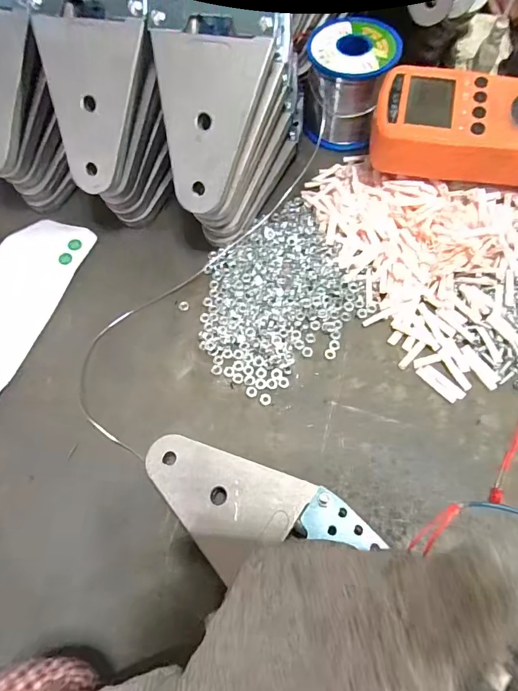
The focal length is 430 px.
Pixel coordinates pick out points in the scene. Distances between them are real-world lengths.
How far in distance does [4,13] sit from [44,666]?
335 mm

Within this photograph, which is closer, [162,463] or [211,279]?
[162,463]

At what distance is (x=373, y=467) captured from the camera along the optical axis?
0.248 metres

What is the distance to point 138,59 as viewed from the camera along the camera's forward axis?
0.241 m

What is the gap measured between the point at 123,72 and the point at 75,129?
0.046 meters

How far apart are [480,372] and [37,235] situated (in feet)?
1.048

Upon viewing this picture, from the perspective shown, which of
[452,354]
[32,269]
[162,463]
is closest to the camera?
[162,463]

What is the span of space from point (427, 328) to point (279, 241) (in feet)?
0.381

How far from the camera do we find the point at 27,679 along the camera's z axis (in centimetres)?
16.3

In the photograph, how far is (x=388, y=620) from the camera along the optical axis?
0.375 ft

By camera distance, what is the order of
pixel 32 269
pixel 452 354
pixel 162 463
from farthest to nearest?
pixel 32 269, pixel 452 354, pixel 162 463

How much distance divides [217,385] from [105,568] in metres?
0.120

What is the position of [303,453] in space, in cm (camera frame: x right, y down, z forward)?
(2.6, 6.4, 25.4)

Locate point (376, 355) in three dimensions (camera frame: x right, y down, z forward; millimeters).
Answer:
(76, 6, 275)

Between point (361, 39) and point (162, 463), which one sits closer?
point (162, 463)

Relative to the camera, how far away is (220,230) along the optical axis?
0.975 ft

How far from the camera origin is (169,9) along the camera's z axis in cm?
22.9

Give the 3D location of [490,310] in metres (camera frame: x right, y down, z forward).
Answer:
(0.150, -0.023, 0.275)

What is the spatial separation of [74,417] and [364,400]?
0.597 feet

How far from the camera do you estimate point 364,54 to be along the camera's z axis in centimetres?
29.7

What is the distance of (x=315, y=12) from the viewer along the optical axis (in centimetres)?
32.3

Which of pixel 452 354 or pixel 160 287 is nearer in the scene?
pixel 452 354

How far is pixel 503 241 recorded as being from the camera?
0.902 feet
